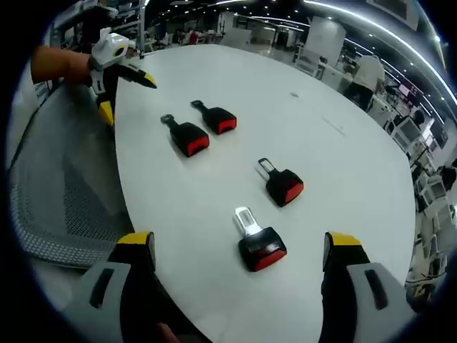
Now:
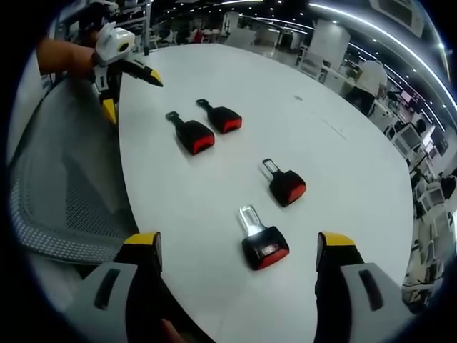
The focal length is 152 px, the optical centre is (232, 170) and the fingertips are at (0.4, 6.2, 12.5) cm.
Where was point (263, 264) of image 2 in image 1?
[260, 266]
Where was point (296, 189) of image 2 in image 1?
[293, 189]
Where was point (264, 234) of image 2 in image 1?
[260, 235]
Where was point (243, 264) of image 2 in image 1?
[239, 266]
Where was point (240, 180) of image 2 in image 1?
[236, 181]
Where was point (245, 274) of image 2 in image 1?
[243, 275]
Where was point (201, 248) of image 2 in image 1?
[198, 250]
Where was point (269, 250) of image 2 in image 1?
[266, 252]
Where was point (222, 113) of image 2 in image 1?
[217, 113]
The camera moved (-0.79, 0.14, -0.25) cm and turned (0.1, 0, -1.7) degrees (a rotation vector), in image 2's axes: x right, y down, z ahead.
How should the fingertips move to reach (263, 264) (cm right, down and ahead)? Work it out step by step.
In image 1: (260, 266)
Lens distortion: too large to triangulate
Estimated depth ≈ 15.7 cm
Right of the camera ≈ 3.8 cm
Down from the camera ≈ 11.5 cm
From the fingertips = (right, down, depth) - fingertips = (3.8, 11.5, 15.7) - (0.4, 6.2, 12.5) = (3.4, 5.3, 3.2) cm
Between the fingers? no
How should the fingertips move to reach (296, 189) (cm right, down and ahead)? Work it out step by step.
In image 1: (293, 189)
Lens distortion: small
Corrected for the turn = (293, 189) rotated by (-0.1, 0, 1.7) degrees = (292, 191)
Shift in x = 292 - 296 = -4 px, too small to triangulate
Estimated depth ≈ 22.7 cm
Right of the camera ≈ 10.3 cm
Down from the camera ≈ 3.1 cm
From the fingertips = (right, down, depth) - fingertips = (10.3, 3.1, 22.7) - (0.4, 6.2, 12.5) = (9.9, -3.1, 10.2) cm
Between the fingers? no
